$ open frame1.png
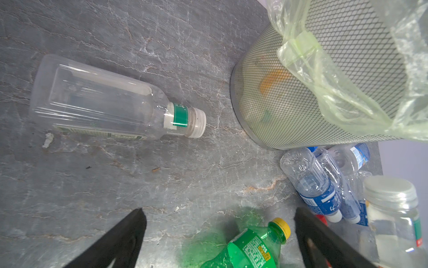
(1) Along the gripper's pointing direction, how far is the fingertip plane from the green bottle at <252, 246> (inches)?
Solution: Roughly 2.0 inches
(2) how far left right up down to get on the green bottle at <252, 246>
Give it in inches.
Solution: 1.9 inches right and 5.0 inches down
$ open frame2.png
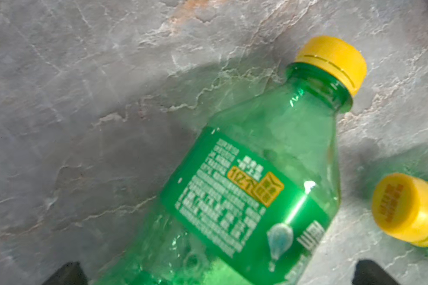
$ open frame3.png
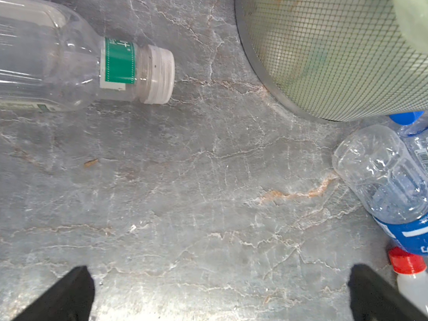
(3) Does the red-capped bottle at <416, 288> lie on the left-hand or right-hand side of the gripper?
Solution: Right
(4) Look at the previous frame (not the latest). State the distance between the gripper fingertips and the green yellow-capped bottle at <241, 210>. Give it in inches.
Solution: Roughly 1.0 inches
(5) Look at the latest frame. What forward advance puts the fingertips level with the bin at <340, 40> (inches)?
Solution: Roughly 4.6 inches
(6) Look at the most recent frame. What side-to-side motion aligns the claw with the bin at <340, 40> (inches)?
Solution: 3.3 inches right
